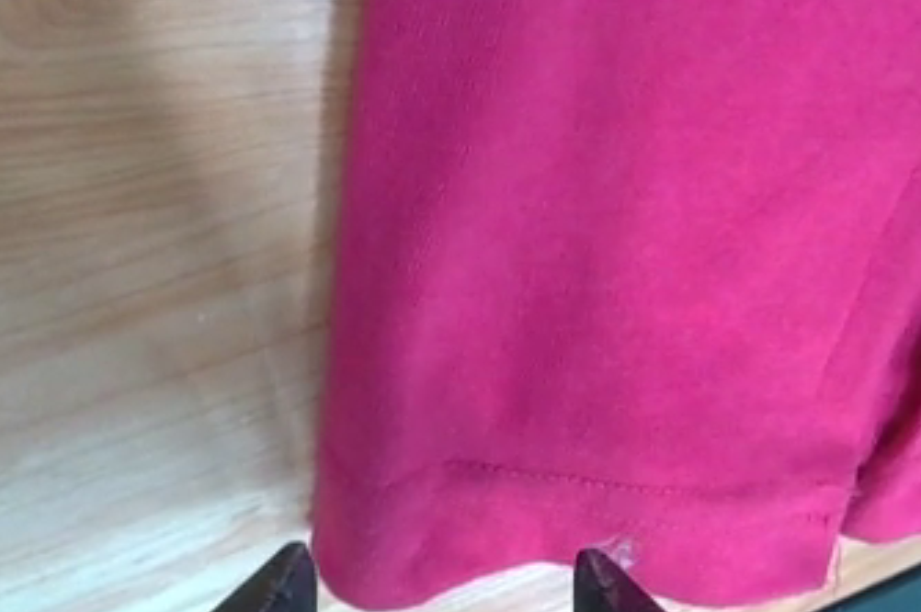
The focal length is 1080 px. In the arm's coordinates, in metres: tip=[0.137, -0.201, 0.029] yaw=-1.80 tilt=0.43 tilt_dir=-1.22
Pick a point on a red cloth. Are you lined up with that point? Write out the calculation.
Red cloth: at (831, 166)
Where the gripper would land: (397, 495)
Gap right in the picture: about 0.068 m
Gap up in the picture: about 0.042 m
Picture right, in the arm's axes = (cos(yaw), sin(yaw)) = (cos(-1.80), sin(-1.80)) = (-0.227, -0.974)
Picture up, in the arm's axes = (-sin(yaw), cos(yaw)) = (0.974, -0.227)
Move = gap right * picture right + gap up * picture up = 0.068 * (-0.227, -0.974) + 0.042 * (0.974, -0.227) = (0.025, -0.076) m
Goal = tip + move = (0.137, -0.201) + (0.025, -0.076) = (0.162, -0.277) m
Length of the move = sqrt(0.025^2 + (-0.076)^2) = 0.080 m
Lined up (within 0.02 m)? 0.080 >= 0.02, so no
